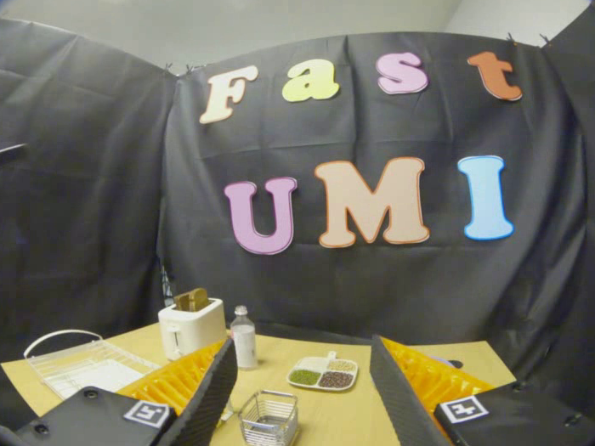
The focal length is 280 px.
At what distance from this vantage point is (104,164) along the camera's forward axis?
36.25 inches

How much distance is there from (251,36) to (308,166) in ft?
3.457

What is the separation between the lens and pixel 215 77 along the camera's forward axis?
115.2 cm

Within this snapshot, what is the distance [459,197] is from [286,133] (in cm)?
65.7

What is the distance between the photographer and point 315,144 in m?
0.940

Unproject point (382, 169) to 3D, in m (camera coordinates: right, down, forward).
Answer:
(0.273, -0.200, 0.852)

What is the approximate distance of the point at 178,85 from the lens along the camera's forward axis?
1.225 meters

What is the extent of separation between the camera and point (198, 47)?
4.080ft

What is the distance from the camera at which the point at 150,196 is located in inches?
44.33

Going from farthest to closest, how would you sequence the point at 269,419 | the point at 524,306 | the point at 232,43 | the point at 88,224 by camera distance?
the point at 232,43
the point at 88,224
the point at 524,306
the point at 269,419

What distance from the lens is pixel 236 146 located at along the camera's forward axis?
1.067 m

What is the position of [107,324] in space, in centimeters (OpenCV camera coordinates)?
(-76.6, 45.2, 84.6)

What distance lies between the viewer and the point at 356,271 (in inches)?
33.90

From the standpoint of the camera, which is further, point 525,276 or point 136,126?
point 136,126

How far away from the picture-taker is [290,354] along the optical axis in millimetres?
690

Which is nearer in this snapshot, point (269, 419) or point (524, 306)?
point (269, 419)

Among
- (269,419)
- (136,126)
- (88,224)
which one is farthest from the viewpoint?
(136,126)

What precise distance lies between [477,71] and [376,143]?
56.5 cm

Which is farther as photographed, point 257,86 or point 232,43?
point 232,43

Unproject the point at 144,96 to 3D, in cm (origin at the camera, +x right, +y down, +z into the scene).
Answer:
(-74.5, -71.4, 107.1)

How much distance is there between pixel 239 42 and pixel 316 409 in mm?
1812

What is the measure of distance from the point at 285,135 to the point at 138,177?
677 mm

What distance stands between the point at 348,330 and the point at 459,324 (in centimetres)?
37.1
